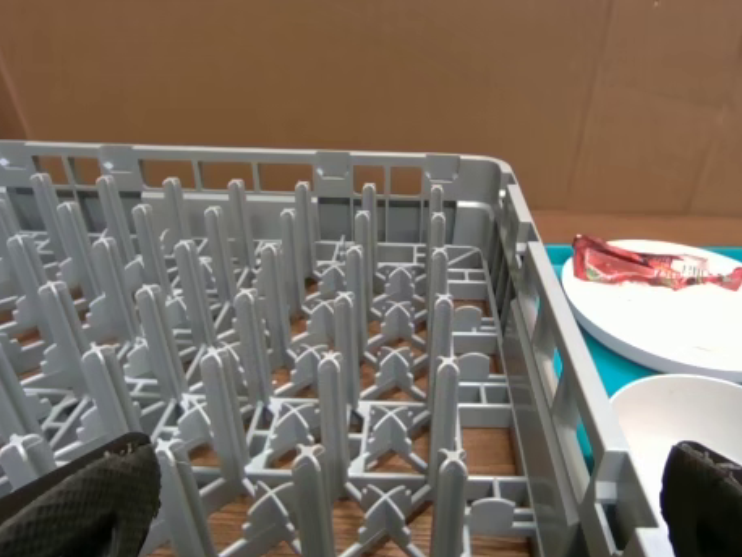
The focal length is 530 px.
If I flick the red wrapper sideways toward whichever left-or-right border of the image is farthest, does it go left or right?
Answer: left
If I crop the image to keep only what lies left of the gripper, will the red wrapper still be in the crop?
Answer: no
To set a sponge in the opposite half of the image from the part of the pale round bowl @ (676,407), should the robot put it in the right or left half?
Answer: left
